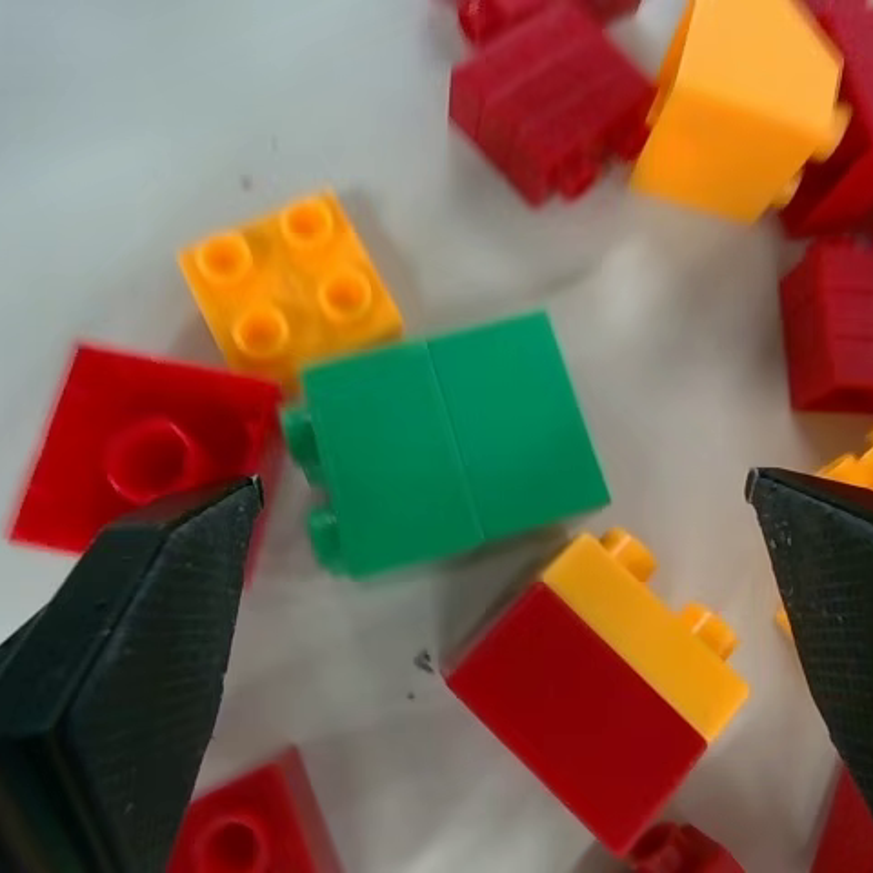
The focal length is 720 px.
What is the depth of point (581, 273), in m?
0.143
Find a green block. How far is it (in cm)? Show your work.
Position in the image: (519, 428)
Edges: (490, 324), (548, 522)
Apparent span = √((548 - 490)² + (522 - 324)²) = 206 px
True span ≈ 3.3 cm
Depth = focal length · true span / apparent span = 720 · 3.3 / 206 = 11.5 cm
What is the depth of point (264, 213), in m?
0.133
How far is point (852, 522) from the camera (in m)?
0.079
